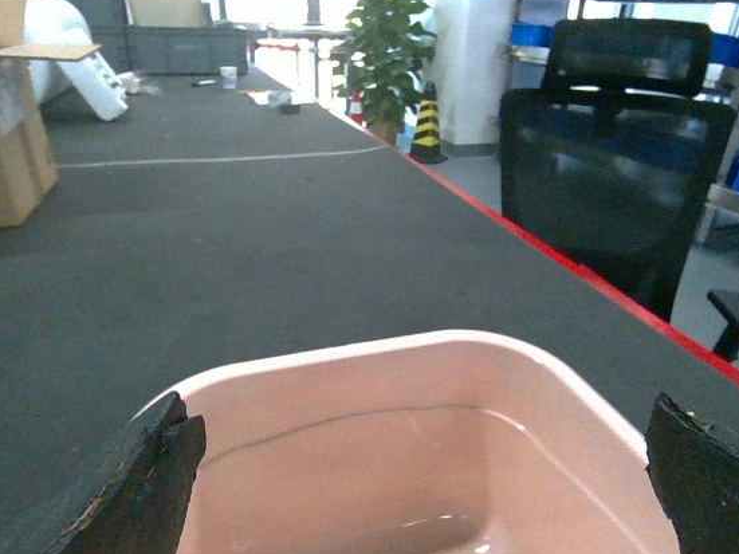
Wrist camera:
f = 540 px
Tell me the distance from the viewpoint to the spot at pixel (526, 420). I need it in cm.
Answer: Looks like 31.4 centimeters.
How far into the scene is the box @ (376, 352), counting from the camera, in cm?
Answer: I'd say 30.1 centimeters.
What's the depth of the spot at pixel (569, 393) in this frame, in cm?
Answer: Looks like 28.5 centimeters.
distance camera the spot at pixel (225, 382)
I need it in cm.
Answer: The camera is 27.7 centimeters from the spot at pixel (225, 382).
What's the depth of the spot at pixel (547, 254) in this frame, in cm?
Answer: Its depth is about 84.2 centimeters.
